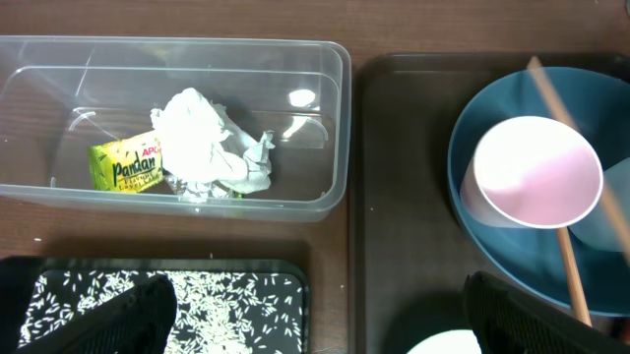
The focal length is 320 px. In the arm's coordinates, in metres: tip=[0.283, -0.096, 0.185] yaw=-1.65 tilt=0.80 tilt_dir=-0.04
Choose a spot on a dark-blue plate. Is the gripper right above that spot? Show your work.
Dark-blue plate: pixel (522, 250)
Where the gripper would land: (322, 290)
Error right in the picture ≈ 0.173 m
Error up in the picture ≈ 0.034 m
Picture right, in the arm's axes = (cos(yaw), sin(yaw)) = (cos(-1.65), sin(-1.65)) = (-0.079, -0.997)
Picture up, in the arm's axes = (-sin(yaw), cos(yaw)) = (0.997, -0.079)
Move = error right × picture right + error up × picture up = 0.173 × (-0.079, -0.997) + 0.034 × (0.997, -0.079) = (0.020, -0.175) m
Goal = tip + move = (0.283, -0.096) + (0.020, -0.175) = (0.303, -0.271) m
Length of the move = √(0.020² + (-0.175)²) = 0.176 m
Lined up (within 0.02 m)? 0.176 ≥ 0.02, so no
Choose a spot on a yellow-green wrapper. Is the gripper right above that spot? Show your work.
Yellow-green wrapper: pixel (125, 160)
Where the gripper would land: (322, 290)
Error right in the picture ≈ -0.192 m
Error up in the picture ≈ 0.115 m
Picture right, in the arm's axes = (cos(yaw), sin(yaw)) = (cos(-1.65), sin(-1.65)) = (-0.079, -0.997)
Picture up, in the arm's axes = (-sin(yaw), cos(yaw)) = (0.997, -0.079)
Move = error right × picture right + error up × picture up = -0.192 × (-0.079, -0.997) + 0.115 × (0.997, -0.079) = (0.130, 0.182) m
Goal = tip + move = (0.283, -0.096) + (0.130, 0.182) = (0.413, 0.086) m
Length of the move = √(0.130² + 0.182²) = 0.224 m
Lined up (within 0.02 m)? 0.224 ≥ 0.02, so no
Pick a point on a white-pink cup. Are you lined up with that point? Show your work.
White-pink cup: pixel (533, 185)
Where the gripper would land: (322, 290)
Error right in the picture ≈ 0.174 m
Error up in the picture ≈ 0.083 m
Picture right, in the arm's axes = (cos(yaw), sin(yaw)) = (cos(-1.65), sin(-1.65)) = (-0.079, -0.997)
Picture up, in the arm's axes = (-sin(yaw), cos(yaw)) = (0.997, -0.079)
Move = error right × picture right + error up × picture up = 0.174 × (-0.079, -0.997) + 0.083 × (0.997, -0.079) = (0.069, -0.180) m
Goal = tip + move = (0.283, -0.096) + (0.069, -0.180) = (0.352, -0.276) m
Length of the move = √(0.069² + (-0.180)²) = 0.193 m
Lined up (within 0.02 m)? 0.193 ≥ 0.02, so no
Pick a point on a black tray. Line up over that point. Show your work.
Black tray: pixel (414, 255)
Where the gripper would land: (322, 290)
Error right in the picture ≈ 0.082 m
Error up in the picture ≈ 0.030 m
Picture right, in the arm's axes = (cos(yaw), sin(yaw)) = (cos(-1.65), sin(-1.65)) = (-0.079, -0.997)
Picture up, in the arm's axes = (-sin(yaw), cos(yaw)) = (0.997, -0.079)
Move = error right × picture right + error up × picture up = 0.082 × (-0.079, -0.997) + 0.030 × (0.997, -0.079) = (0.023, -0.084) m
Goal = tip + move = (0.283, -0.096) + (0.023, -0.084) = (0.306, -0.180) m
Length of the move = √(0.023² + (-0.084)²) = 0.087 m
Lined up before the move (within 0.02 m)? 0.087 ≥ 0.02, so no
